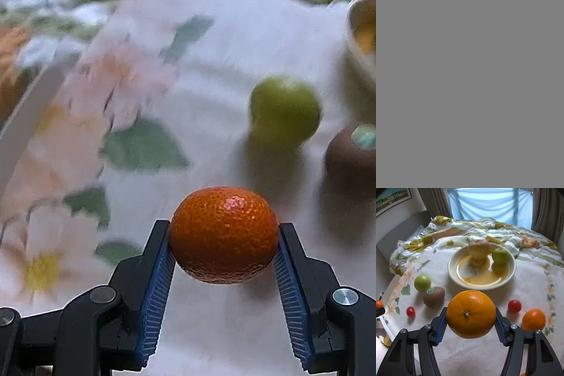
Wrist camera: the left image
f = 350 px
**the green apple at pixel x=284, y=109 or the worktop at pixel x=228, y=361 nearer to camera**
worktop

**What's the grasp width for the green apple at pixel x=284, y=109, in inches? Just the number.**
2.1

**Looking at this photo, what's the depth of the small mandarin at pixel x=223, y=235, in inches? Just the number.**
3.8

